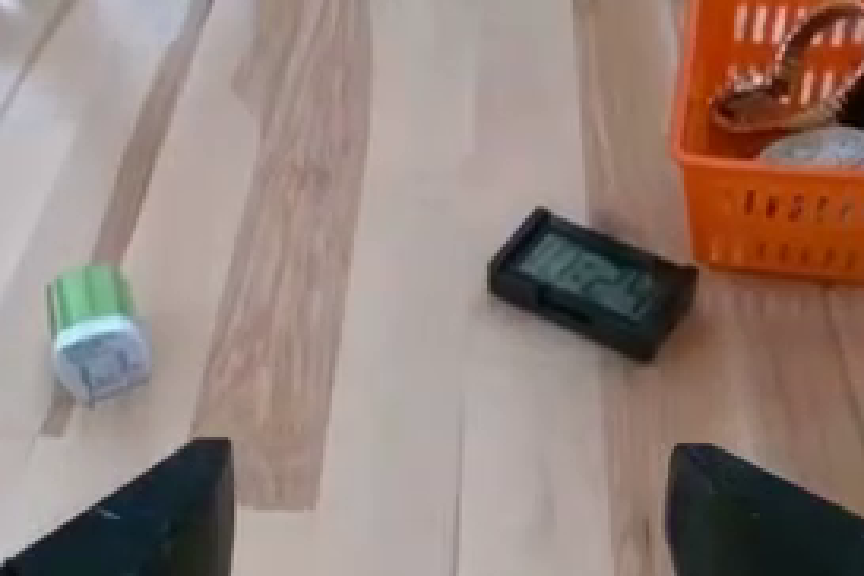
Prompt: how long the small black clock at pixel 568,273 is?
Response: 6.5 cm

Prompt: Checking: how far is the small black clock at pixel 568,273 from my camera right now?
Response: 35.0 cm

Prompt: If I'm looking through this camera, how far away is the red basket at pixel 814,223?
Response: 32.2 cm

